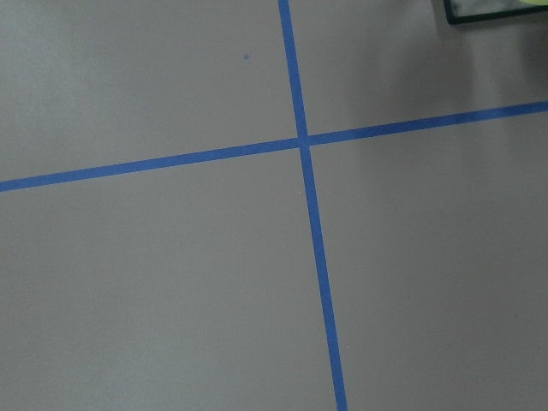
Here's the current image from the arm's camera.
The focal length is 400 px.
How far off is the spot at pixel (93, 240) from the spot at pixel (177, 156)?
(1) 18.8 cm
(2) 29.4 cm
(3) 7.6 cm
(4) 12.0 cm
4

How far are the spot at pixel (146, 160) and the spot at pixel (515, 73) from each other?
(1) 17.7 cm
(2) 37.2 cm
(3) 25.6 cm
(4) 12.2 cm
2

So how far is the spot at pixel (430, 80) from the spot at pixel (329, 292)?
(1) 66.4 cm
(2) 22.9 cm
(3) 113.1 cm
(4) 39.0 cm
2

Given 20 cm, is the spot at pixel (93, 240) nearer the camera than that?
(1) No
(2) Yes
1

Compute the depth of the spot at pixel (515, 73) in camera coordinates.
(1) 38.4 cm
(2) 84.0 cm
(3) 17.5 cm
1

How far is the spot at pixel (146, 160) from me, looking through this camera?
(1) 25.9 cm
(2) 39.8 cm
2

